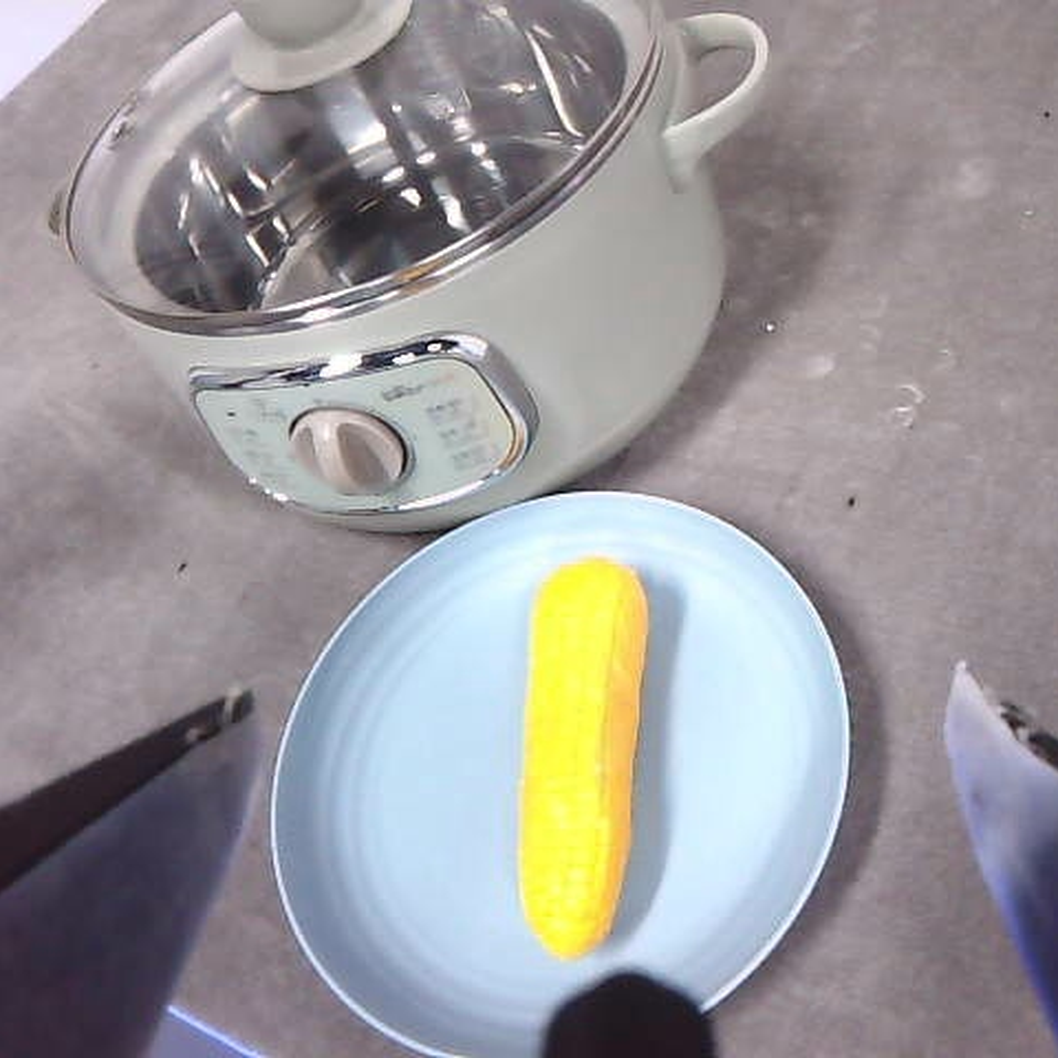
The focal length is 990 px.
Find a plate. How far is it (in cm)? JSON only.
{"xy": [748, 728], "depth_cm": 33.7}
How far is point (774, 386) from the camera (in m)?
0.43
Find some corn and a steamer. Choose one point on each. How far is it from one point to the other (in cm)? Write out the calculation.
Corn: at (580, 750), depth ≈ 31.4 cm
Steamer: at (618, 287), depth ≈ 35.2 cm
Offset across the image ≈ 15.6 cm
Depth offset = 35.2 - 31.4 = 3.8 cm
Distance = √(offset across the image² + depth offset²) = √(15.6² + 3.8²) = 16.1 cm
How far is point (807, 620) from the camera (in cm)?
33.6
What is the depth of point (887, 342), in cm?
42.5
